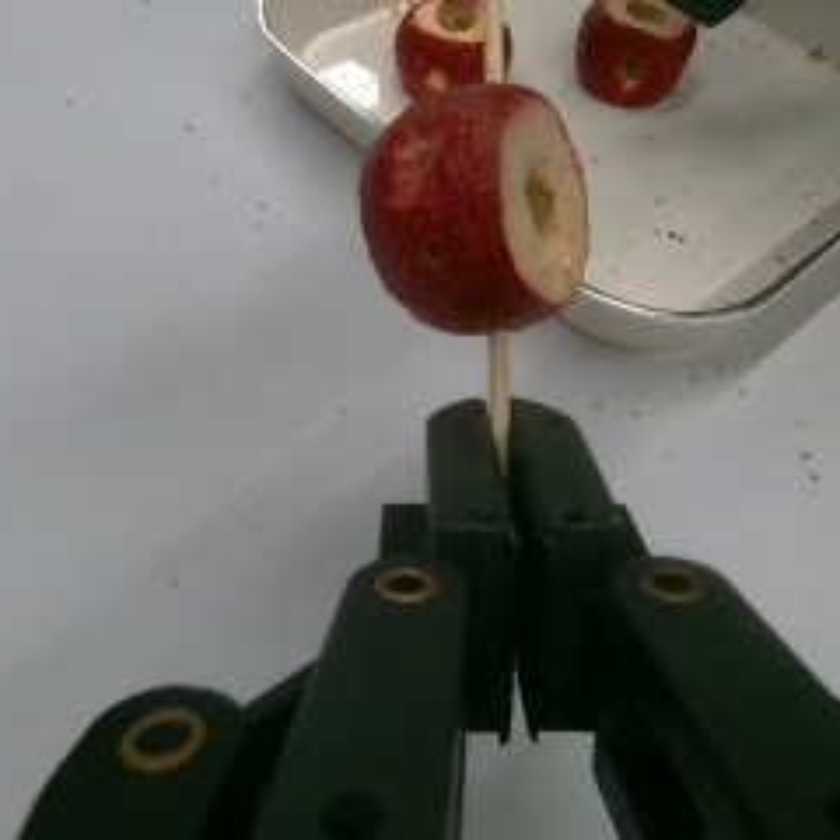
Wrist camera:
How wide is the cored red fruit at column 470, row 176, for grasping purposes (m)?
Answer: 0.025 m
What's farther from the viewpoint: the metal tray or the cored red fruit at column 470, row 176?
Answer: the metal tray
